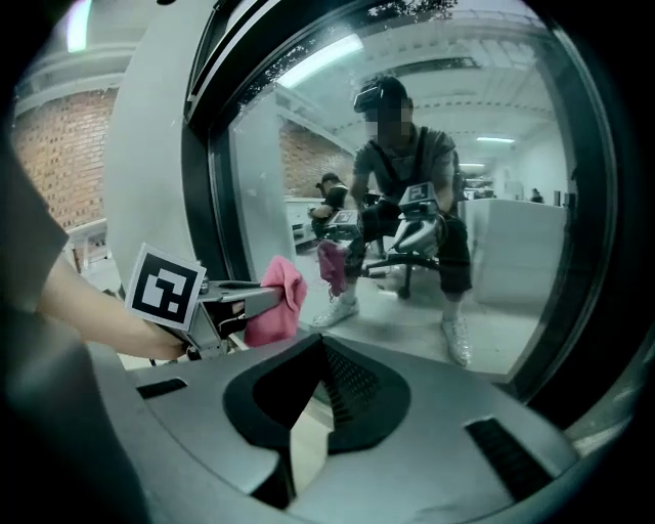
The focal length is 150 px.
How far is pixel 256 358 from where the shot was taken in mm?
67

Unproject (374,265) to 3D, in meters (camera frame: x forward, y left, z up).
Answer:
(1.105, -0.369, -0.036)

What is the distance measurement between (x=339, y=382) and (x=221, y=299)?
13.4 cm

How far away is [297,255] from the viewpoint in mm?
2043

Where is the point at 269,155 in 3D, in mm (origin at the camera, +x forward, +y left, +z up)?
(635, 261, 509)

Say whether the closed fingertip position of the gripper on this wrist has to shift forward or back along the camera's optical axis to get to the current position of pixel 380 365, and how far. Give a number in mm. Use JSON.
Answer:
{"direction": "back", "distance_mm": 44}

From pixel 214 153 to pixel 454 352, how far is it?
1.12m

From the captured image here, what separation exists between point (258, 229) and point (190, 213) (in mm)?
277

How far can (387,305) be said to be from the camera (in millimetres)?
781

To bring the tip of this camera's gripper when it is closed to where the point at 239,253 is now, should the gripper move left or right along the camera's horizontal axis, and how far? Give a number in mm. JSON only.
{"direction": "left", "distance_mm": 325}

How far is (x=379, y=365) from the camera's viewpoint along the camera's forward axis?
0.06 meters

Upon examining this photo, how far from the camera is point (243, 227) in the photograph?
56.9 cm

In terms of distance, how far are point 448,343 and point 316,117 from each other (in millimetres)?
3893

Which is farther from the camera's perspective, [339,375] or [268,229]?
[268,229]

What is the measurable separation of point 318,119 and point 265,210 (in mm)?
3347

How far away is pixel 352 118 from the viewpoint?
2727 millimetres

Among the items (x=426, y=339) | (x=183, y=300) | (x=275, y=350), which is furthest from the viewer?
(x=426, y=339)

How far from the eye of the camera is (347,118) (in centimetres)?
271.6

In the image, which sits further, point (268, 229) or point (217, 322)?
point (268, 229)

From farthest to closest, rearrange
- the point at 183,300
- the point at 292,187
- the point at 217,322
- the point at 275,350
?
1. the point at 292,187
2. the point at 217,322
3. the point at 183,300
4. the point at 275,350

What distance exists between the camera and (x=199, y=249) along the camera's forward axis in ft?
1.47

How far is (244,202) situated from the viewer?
56.0cm

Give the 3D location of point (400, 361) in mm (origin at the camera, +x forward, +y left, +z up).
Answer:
(63, -38, -50)

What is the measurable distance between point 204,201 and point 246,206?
167mm

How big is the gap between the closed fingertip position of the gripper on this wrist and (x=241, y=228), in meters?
0.58

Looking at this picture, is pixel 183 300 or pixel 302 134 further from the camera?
pixel 302 134

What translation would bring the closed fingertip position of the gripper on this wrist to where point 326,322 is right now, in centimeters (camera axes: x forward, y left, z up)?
(56.7, -2.0, -23.0)
